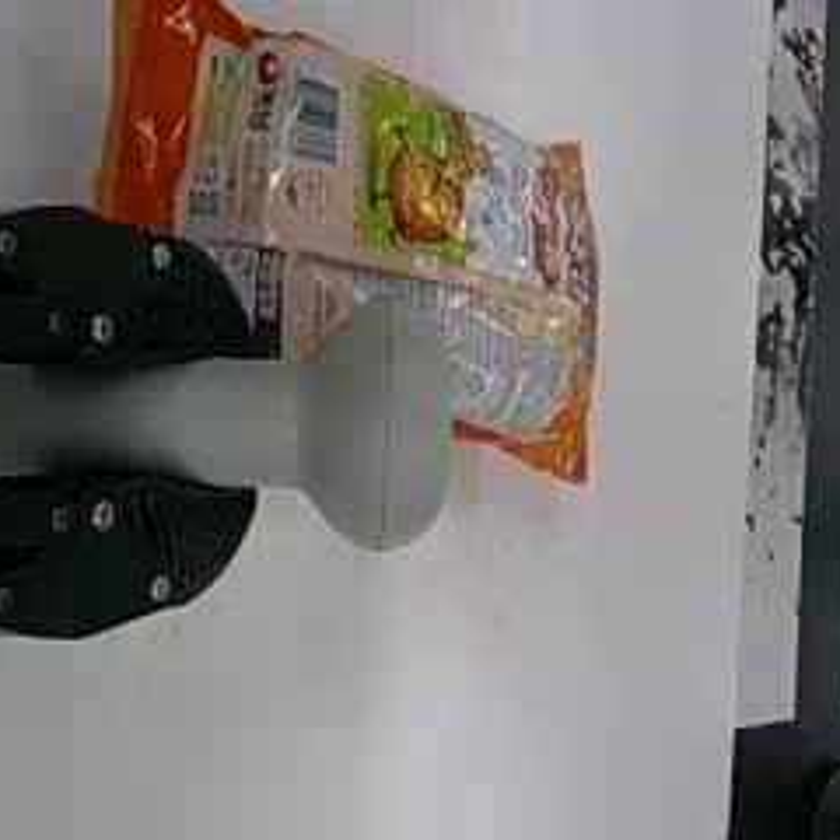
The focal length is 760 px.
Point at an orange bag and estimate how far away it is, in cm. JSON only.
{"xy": [351, 190], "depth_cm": 27.5}
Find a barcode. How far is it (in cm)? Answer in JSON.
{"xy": [316, 96], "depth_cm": 27.1}
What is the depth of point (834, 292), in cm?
213.9
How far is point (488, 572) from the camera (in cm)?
39.1
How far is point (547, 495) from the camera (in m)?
0.419
